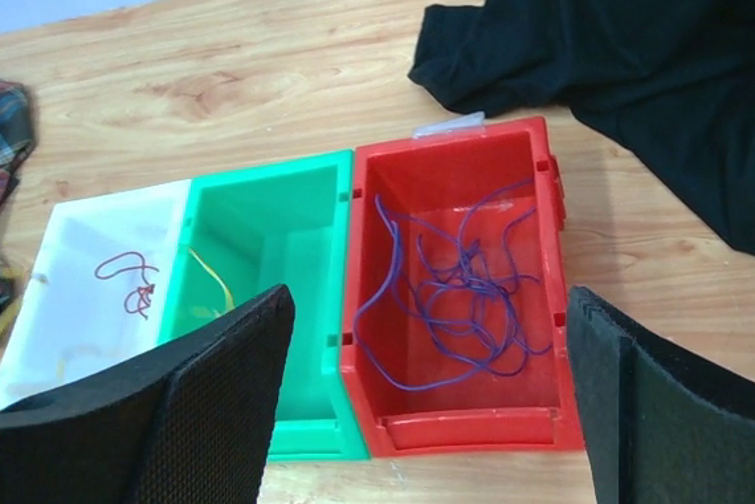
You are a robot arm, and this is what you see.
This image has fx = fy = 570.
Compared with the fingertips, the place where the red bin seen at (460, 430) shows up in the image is lower.
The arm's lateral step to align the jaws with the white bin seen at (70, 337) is 26.8 centimeters left.
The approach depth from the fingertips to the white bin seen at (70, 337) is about 11.9 centimeters.
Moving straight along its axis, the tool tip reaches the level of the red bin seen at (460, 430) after 3.3 centimeters.
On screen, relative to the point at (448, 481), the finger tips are higher.
